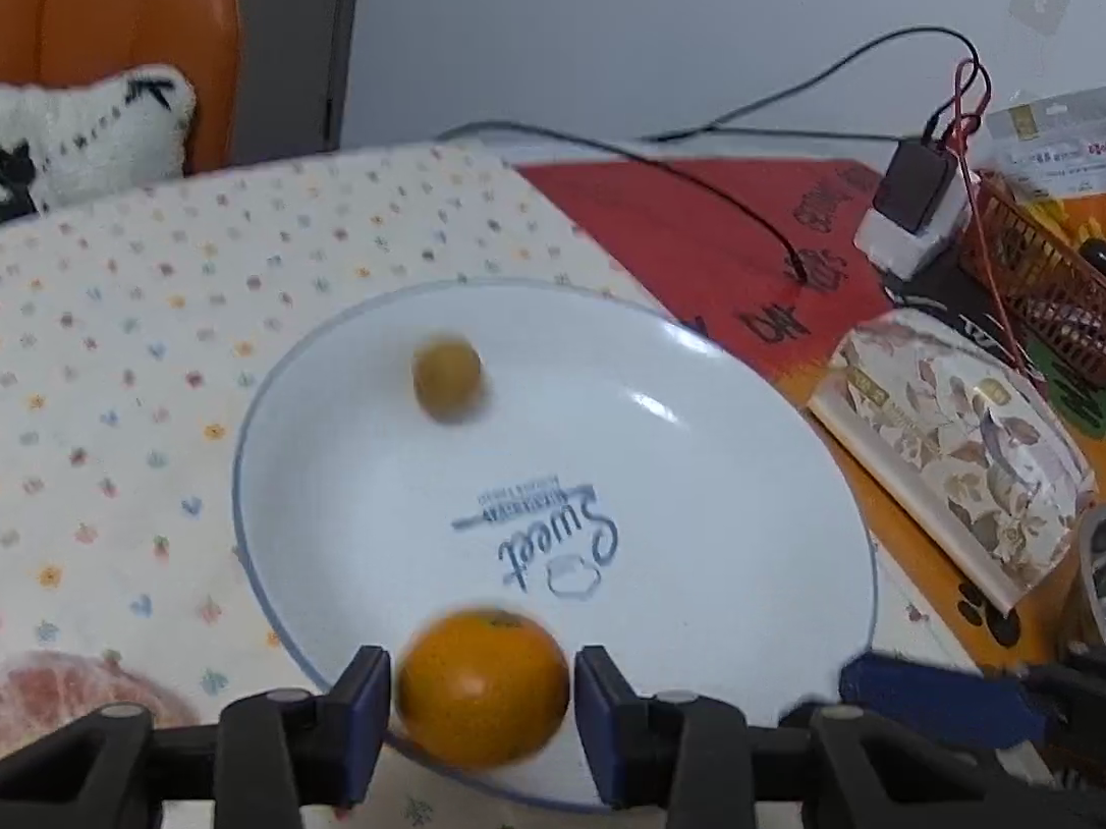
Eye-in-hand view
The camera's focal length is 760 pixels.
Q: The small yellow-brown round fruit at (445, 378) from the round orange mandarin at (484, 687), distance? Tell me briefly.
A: Looks like 0.154 m.
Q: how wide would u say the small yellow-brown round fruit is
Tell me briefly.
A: I'd estimate 0.028 m.
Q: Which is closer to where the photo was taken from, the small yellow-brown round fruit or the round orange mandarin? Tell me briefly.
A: The round orange mandarin is nearer.
